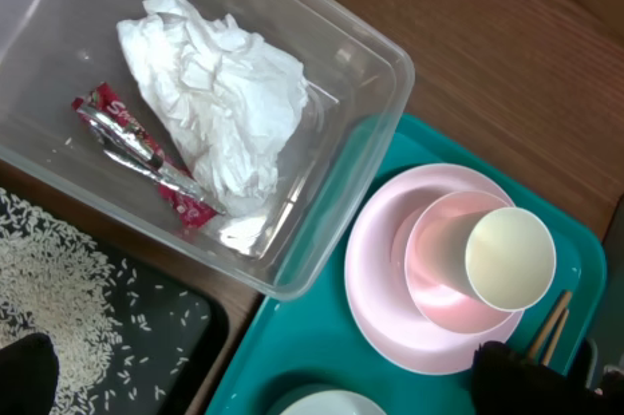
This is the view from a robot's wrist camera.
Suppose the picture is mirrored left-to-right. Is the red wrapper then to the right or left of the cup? right
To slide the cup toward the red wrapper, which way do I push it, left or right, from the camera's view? left
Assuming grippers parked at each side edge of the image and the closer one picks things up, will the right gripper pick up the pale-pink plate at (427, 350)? yes
